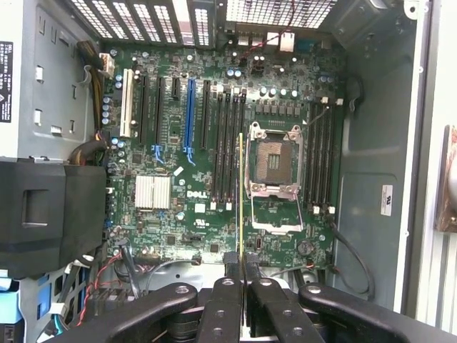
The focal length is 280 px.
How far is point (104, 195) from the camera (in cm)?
35.0
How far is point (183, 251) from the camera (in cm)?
38.3
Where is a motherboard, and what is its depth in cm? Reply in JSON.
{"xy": [180, 105], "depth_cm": 37.6}
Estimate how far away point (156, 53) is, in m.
0.372
